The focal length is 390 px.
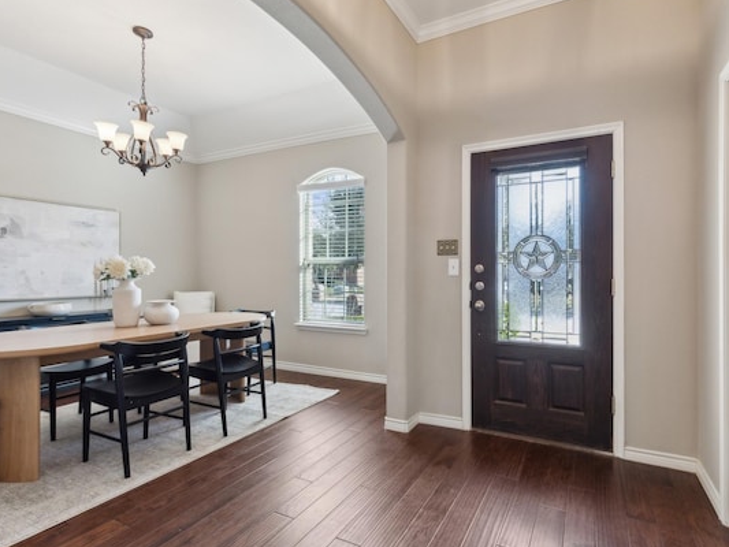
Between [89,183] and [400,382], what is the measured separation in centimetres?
433

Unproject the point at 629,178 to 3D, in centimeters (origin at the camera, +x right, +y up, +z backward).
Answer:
(169, 60, -238)

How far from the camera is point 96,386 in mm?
2606

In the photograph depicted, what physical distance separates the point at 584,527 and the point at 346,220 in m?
3.64

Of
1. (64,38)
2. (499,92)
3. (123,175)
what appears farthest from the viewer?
(123,175)

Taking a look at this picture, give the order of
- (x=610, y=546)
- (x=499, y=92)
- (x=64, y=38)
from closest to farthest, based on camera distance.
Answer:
1. (x=610, y=546)
2. (x=499, y=92)
3. (x=64, y=38)

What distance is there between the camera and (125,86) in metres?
4.68

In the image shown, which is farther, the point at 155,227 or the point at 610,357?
the point at 155,227

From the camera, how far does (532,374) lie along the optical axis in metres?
2.70

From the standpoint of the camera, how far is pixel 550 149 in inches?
103

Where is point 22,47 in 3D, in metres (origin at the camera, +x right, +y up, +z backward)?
(-3.26, 2.17, -3.96)

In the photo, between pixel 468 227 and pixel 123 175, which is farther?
pixel 123 175

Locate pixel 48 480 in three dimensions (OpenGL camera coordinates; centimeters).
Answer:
(-180, -119, -235)

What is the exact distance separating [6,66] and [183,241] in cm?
249

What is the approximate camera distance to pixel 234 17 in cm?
335

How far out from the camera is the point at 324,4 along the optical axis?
211 cm

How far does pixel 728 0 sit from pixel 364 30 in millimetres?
1871

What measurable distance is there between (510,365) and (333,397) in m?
1.82

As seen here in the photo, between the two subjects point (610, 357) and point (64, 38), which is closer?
point (610, 357)

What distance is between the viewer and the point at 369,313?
4462 mm

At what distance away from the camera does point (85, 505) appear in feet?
6.85

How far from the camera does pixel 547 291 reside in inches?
105

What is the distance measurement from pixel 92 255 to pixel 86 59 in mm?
2072
